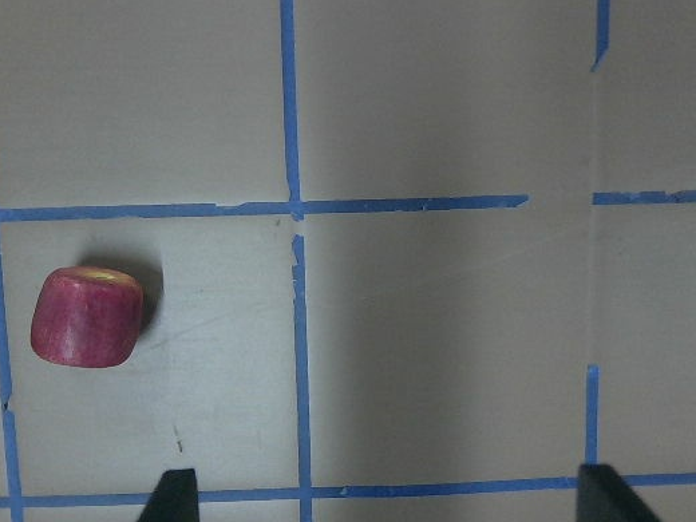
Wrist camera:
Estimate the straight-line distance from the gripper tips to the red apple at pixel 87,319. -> 33.7 cm
